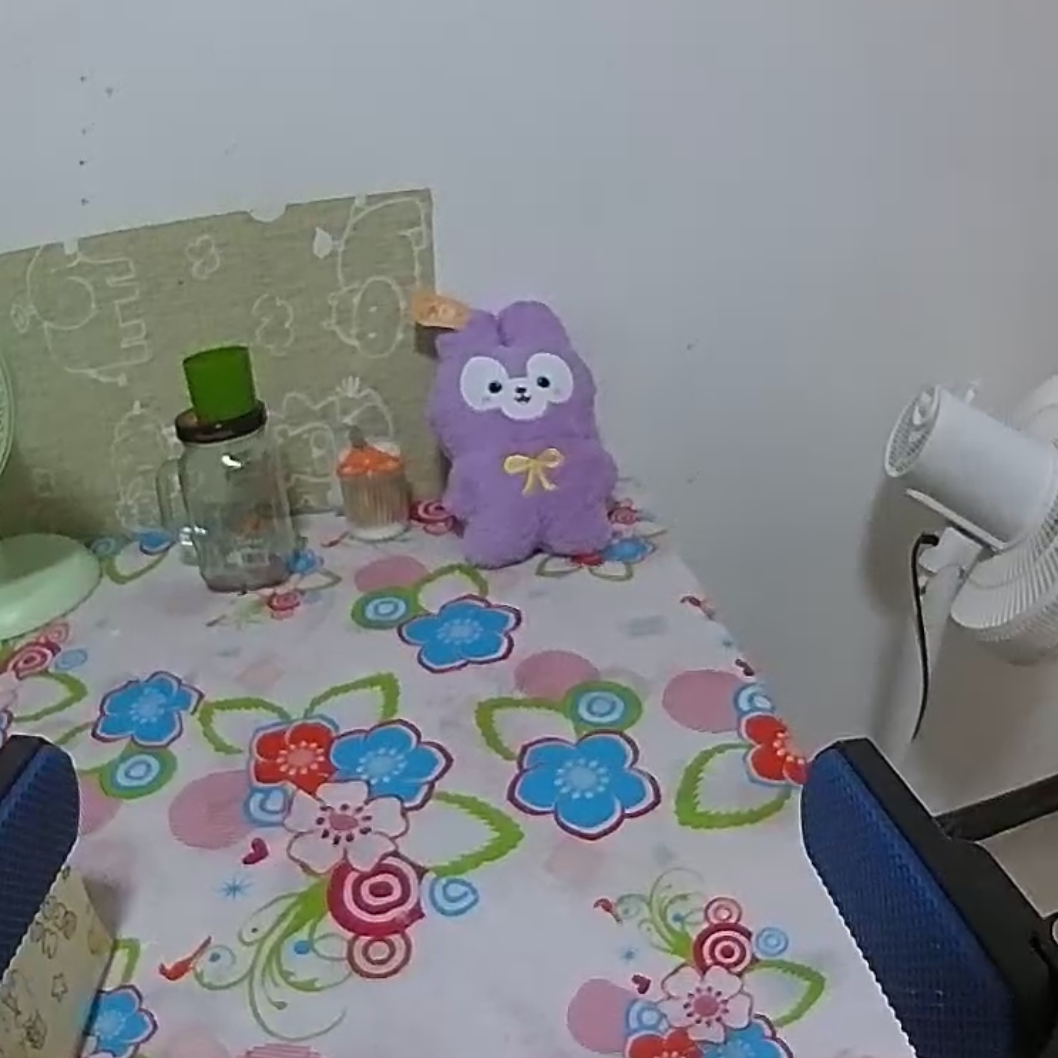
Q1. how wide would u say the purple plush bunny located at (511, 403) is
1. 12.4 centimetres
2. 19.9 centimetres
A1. 1

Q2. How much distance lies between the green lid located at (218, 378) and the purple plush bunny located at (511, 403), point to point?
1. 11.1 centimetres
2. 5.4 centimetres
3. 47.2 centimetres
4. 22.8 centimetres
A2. 4

